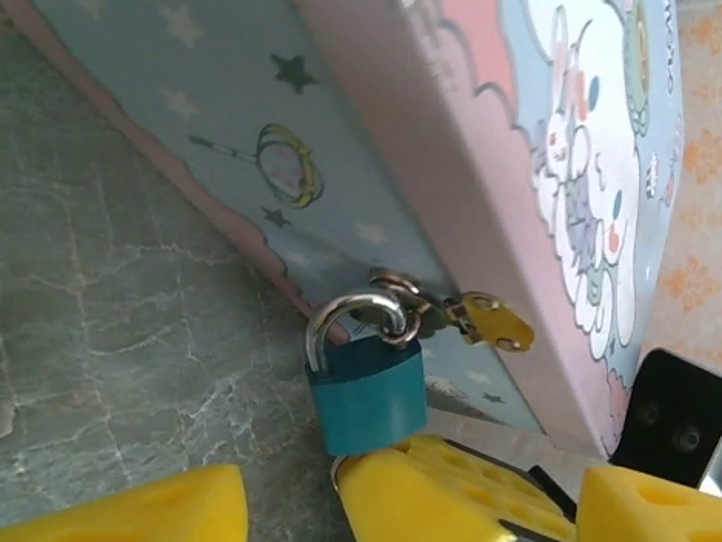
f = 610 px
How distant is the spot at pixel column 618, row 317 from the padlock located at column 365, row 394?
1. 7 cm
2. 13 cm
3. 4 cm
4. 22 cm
1.
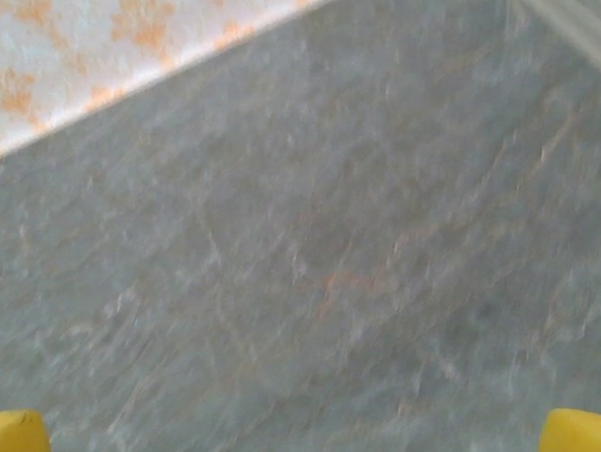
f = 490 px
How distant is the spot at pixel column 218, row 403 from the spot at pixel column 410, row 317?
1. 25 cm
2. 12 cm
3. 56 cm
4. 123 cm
2.
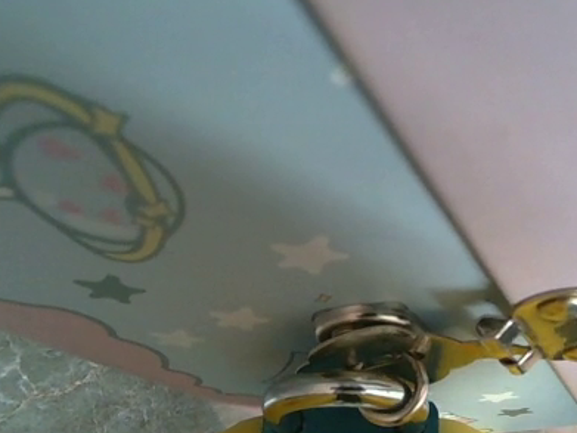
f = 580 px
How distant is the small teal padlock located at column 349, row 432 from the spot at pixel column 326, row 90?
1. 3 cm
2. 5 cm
2.
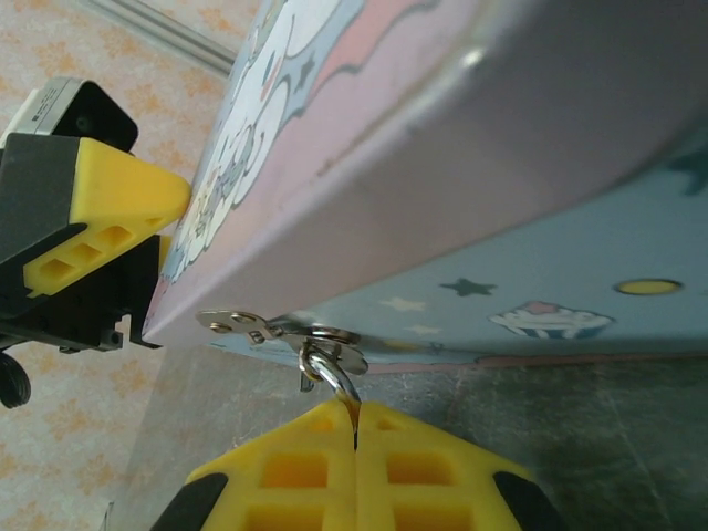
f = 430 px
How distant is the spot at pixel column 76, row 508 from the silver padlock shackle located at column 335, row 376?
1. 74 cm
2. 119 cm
1.
